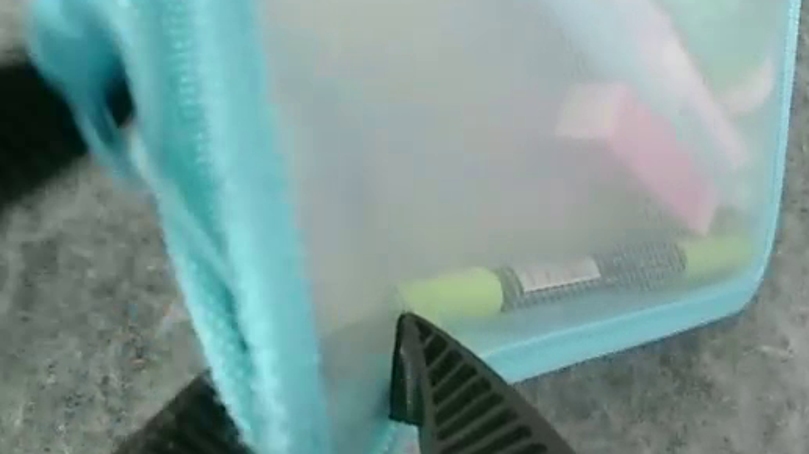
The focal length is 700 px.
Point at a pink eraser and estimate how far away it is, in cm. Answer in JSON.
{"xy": [636, 149], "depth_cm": 20.8}
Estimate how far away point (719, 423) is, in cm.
22.3
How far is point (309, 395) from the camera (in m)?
0.101
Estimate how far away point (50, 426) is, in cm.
19.8
